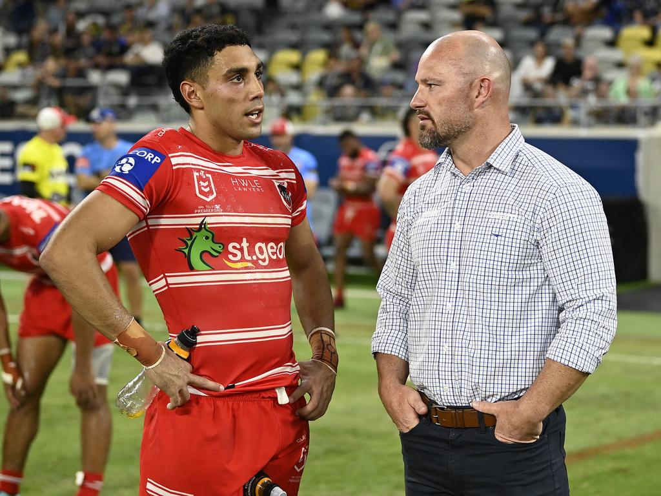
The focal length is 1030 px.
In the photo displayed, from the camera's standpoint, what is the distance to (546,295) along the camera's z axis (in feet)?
10.7

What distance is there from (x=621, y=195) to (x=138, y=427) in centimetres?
948

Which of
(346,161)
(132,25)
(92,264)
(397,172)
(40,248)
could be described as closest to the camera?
(92,264)

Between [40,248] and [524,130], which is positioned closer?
[40,248]

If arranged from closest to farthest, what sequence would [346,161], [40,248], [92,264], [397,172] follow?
[92,264] < [40,248] < [397,172] < [346,161]

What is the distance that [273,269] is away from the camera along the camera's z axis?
3492mm

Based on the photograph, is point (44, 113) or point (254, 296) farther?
point (44, 113)

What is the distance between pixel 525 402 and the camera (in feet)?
10.4

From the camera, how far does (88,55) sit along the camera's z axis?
22.0m

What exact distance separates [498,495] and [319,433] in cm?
444

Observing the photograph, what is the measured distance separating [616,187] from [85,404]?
11.1m

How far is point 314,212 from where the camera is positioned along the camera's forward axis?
16.5 meters

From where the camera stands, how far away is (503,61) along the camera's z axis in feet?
11.1

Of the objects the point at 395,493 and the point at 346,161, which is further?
the point at 346,161

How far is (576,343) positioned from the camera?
310cm

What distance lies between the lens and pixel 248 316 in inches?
134

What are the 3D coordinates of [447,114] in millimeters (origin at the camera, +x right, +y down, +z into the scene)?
(380, -435, 3373)

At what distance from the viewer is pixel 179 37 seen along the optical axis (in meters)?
3.50

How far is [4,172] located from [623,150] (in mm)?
11089

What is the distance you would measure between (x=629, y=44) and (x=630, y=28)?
29 centimetres

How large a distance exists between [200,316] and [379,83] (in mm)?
15230

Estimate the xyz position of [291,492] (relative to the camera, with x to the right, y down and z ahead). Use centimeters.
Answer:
(-13, 84, 356)

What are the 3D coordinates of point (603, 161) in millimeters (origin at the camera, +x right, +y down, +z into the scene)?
(3970, -1261, 15016)
